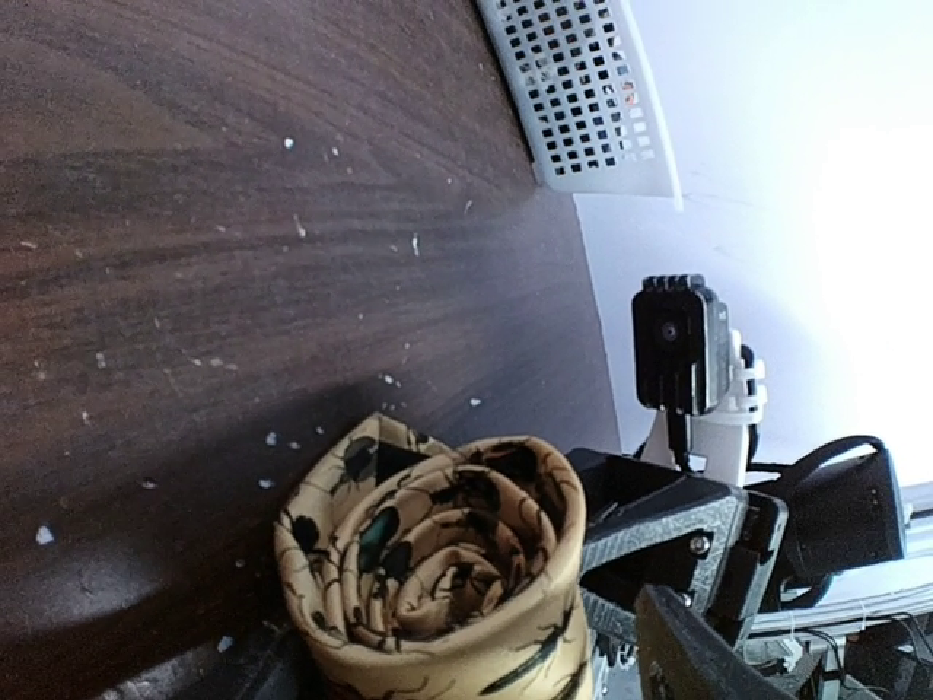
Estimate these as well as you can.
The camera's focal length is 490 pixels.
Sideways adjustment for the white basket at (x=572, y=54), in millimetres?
58 mm right
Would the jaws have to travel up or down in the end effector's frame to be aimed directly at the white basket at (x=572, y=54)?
up
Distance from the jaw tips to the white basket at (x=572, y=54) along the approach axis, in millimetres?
295 mm
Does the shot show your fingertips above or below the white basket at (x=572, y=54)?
below
